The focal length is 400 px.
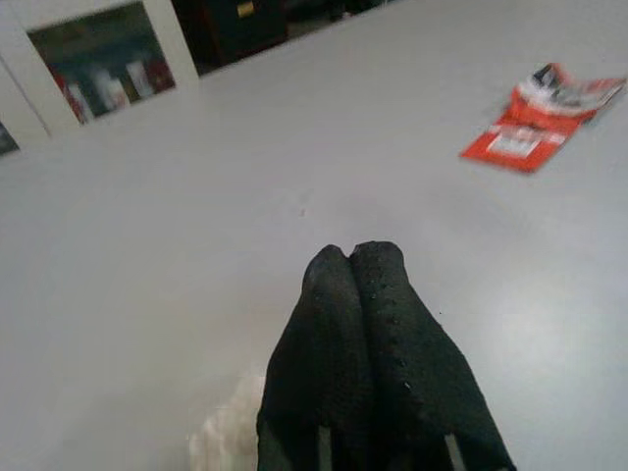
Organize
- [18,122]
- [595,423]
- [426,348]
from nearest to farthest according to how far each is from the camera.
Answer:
[426,348] < [595,423] < [18,122]

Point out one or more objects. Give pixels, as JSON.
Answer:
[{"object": "crumpled white paper", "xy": [227, 434]}]

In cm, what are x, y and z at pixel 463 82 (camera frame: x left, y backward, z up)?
(-14.0, -39.5, 15.4)

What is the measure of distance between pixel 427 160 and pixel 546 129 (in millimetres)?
88

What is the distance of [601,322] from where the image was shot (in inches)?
6.62

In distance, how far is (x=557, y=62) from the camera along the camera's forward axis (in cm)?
39.3

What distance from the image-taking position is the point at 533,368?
0.517ft

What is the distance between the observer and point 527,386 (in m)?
0.15

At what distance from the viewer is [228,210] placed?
29.8cm

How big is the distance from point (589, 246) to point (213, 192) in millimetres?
256

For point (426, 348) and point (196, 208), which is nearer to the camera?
point (426, 348)

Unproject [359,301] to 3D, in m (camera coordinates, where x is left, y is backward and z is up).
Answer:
(-0.007, -0.073, -0.012)

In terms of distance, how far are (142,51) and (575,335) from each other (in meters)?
1.05

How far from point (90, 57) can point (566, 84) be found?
935 mm

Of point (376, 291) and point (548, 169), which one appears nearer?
point (376, 291)

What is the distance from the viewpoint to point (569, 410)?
0.469 ft

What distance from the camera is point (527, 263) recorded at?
0.660 ft

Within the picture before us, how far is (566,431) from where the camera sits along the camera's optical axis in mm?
138
